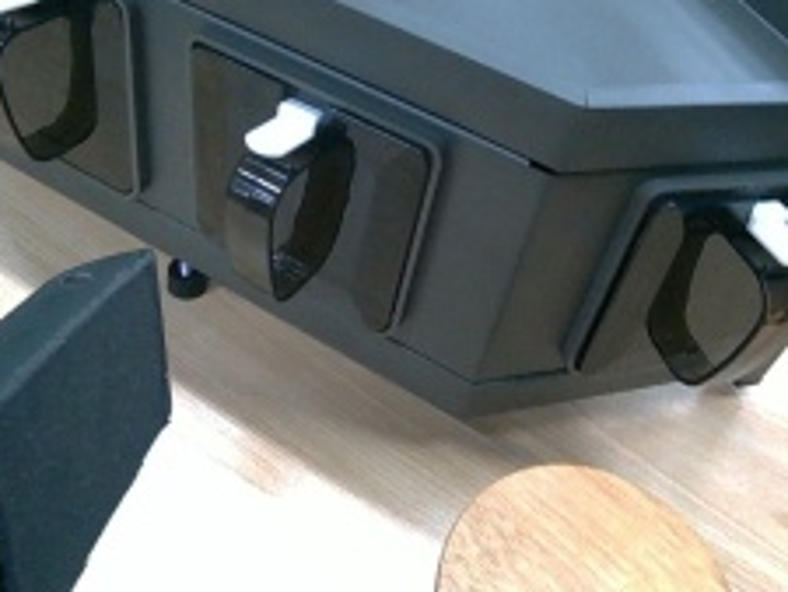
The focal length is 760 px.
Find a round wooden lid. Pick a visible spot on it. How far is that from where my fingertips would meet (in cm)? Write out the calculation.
Where the fingertips would meet: pixel (474, 302), depth: about 11.2 cm
Round wooden lid: pixel (586, 576), depth: about 16.5 cm
Ahead = object depth - fingertip depth = 16.5 - 11.2 = 5.3 cm
Right of the fingertips: about 2.9 cm
Down from the fingertips: about 6.4 cm
Straight-line distance = sqrt(ahead^2 + right^2 + down^2) = sqrt(5.3^2 + 2.9^2 + 6.4^2) = 8.8 cm
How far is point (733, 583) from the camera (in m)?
0.26
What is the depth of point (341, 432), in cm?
27.8
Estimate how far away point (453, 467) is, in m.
0.28
